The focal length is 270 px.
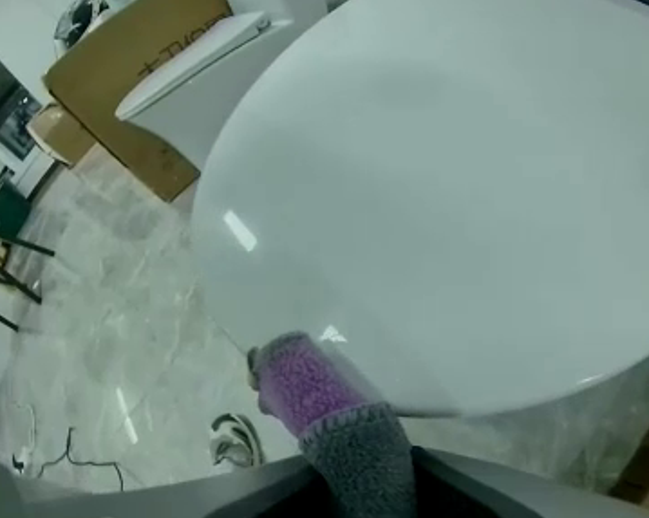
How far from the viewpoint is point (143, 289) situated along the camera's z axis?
2.883 ft

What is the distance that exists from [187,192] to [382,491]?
4.000 feet

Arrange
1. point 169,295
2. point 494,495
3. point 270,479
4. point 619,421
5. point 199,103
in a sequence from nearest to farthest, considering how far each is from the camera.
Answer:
point 494,495 → point 270,479 → point 619,421 → point 199,103 → point 169,295

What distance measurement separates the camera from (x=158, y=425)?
1.967 feet

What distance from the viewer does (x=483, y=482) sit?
0.05m

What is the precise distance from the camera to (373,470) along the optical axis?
0.07m

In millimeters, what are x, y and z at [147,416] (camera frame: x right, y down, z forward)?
(-505, 394, 624)

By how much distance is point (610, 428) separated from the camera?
27.2 centimetres

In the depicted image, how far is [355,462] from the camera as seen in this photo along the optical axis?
6.8cm

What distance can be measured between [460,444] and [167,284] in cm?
91.7

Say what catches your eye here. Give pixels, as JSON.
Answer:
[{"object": "lid", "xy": [492, 154]}]

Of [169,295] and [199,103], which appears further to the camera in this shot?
[169,295]

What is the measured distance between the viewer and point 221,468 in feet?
1.56

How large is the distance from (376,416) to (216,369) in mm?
654

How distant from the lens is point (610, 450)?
251 mm

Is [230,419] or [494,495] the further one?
[230,419]

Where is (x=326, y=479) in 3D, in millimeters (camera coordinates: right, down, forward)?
(-2, 69, 70)

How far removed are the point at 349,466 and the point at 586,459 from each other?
22.97 inches
